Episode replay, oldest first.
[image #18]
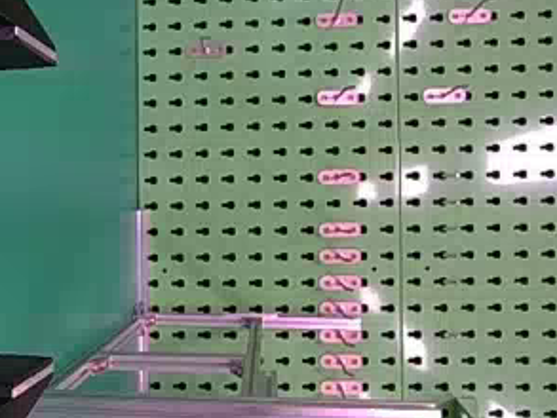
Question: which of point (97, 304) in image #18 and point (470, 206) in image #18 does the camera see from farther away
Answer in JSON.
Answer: {"value": "point (470, 206) in image #18"}

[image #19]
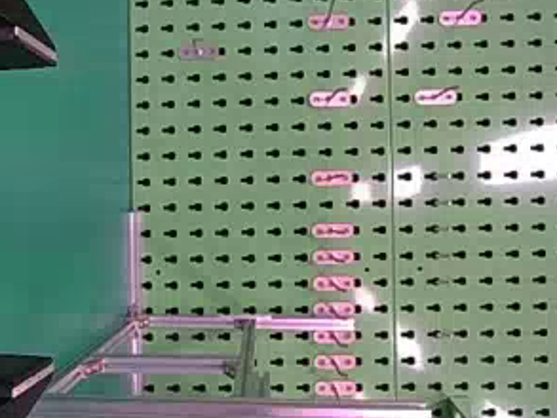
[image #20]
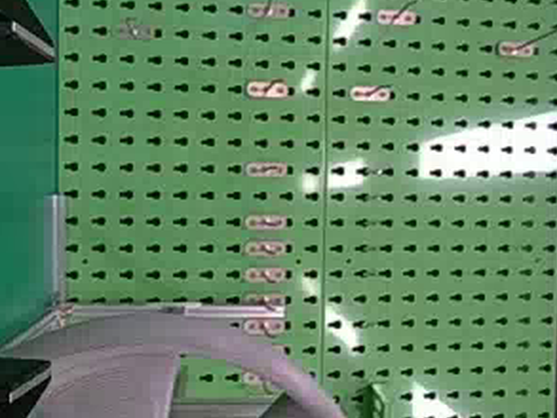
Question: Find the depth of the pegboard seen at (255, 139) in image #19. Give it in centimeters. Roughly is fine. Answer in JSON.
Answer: {"value_cm": 79}

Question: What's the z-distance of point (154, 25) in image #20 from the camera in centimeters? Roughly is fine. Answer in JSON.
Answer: {"value_cm": 74}

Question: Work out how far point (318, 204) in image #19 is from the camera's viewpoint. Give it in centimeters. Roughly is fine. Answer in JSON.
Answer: {"value_cm": 79}

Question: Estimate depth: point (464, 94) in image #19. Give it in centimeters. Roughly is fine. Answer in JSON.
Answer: {"value_cm": 81}

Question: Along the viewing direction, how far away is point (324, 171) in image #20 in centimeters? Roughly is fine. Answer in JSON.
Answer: {"value_cm": 80}

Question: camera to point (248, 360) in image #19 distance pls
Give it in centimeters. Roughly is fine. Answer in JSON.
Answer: {"value_cm": 54}

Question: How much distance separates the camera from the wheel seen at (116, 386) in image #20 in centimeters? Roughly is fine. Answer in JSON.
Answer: {"value_cm": 23}

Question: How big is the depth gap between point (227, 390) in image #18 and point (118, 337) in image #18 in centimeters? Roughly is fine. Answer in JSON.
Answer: {"value_cm": 17}

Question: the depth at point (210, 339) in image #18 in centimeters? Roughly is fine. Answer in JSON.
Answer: {"value_cm": 79}

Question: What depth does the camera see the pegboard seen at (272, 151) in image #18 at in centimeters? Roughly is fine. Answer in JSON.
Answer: {"value_cm": 79}

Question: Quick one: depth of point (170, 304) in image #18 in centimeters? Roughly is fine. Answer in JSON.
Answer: {"value_cm": 78}

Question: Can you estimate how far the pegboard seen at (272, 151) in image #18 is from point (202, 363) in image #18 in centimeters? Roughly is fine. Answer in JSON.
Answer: {"value_cm": 41}

